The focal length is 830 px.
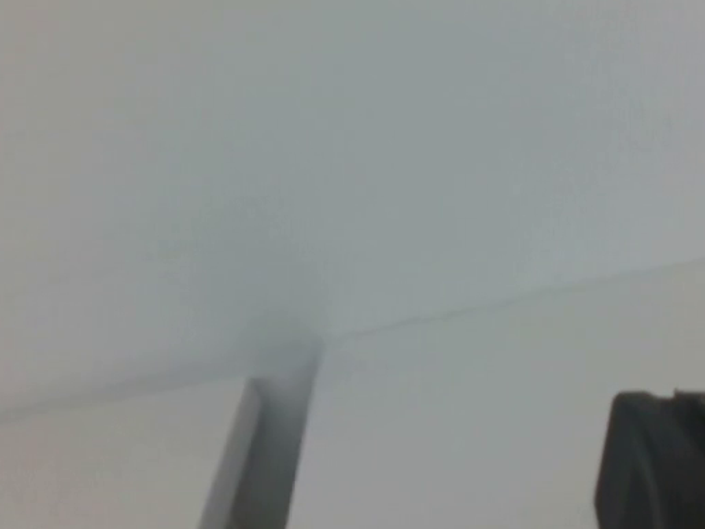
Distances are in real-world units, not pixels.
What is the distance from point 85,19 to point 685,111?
0.402 meters

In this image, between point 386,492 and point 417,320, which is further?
point 417,320

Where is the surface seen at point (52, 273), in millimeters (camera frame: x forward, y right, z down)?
(653, -235, 7)

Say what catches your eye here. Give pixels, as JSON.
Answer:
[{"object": "thin grey strip", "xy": [253, 473]}]

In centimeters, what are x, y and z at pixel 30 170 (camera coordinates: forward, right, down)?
(61.4, -23.7, -6.9)

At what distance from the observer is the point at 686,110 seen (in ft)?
1.791

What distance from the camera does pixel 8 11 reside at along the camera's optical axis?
56.4cm

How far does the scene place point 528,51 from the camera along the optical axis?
0.537m

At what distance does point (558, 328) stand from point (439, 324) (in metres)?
0.091

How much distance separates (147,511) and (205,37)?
1.036ft

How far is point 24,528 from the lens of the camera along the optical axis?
0.573m

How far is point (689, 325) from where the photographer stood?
541 millimetres

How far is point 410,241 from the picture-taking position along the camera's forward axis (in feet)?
1.983

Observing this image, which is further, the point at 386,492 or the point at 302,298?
the point at 302,298

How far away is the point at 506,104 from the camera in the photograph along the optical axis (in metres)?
0.555

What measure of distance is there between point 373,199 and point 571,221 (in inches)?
5.50

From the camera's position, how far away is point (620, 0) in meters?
0.517
